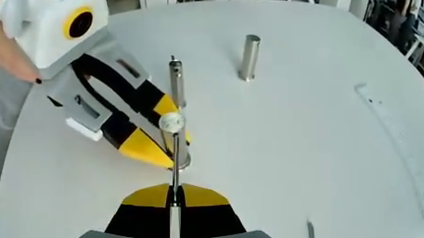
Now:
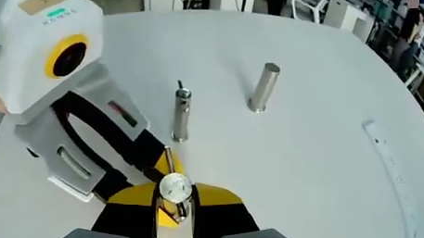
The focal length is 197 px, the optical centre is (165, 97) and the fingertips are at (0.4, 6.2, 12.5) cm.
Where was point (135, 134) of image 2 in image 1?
[138, 83]
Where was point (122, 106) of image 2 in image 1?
[128, 63]
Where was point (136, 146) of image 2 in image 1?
[139, 94]
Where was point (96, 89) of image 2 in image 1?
[106, 51]
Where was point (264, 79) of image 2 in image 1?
[248, 49]
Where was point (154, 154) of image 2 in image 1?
[154, 99]
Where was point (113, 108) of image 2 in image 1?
[120, 65]
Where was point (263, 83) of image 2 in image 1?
[248, 53]
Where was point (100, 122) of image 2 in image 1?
[110, 76]
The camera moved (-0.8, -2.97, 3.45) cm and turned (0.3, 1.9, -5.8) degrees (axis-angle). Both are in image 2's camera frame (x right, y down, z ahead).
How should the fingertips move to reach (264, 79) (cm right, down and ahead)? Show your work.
In image 1: (248, 49)
Lens distortion: too large to triangulate
Depth by eye ≈ 20.2 cm
Right of the camera ≈ 11.2 cm
Down from the camera ≈ -2.1 cm
From the fingertips = (right, down, depth) - fingertips = (11.2, -2.1, 20.2) - (0.4, 6.2, 12.5) = (10.8, -8.3, 7.7) cm
Between the fingers? no
